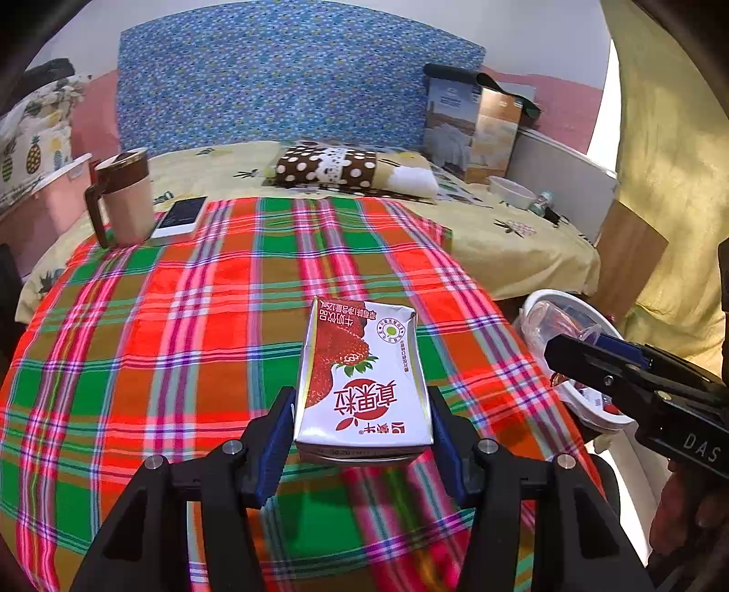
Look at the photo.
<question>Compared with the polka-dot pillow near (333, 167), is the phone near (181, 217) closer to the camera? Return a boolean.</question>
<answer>true</answer>
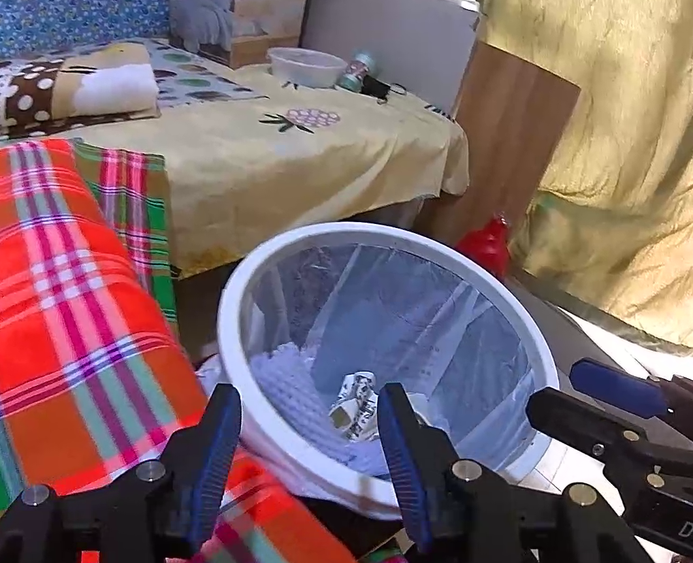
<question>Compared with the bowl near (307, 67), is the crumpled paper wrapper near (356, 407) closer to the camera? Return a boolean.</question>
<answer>true</answer>
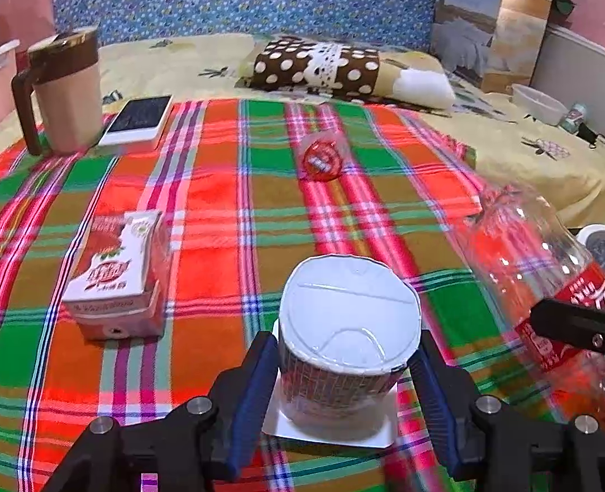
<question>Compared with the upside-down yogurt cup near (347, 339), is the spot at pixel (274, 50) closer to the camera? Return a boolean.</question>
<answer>false</answer>
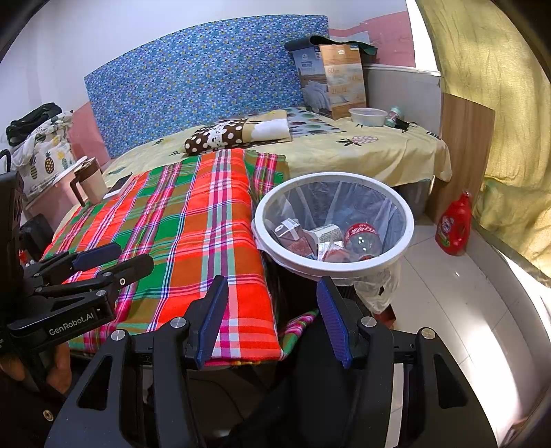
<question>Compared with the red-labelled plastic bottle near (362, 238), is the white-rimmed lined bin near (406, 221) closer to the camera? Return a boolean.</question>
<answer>true</answer>
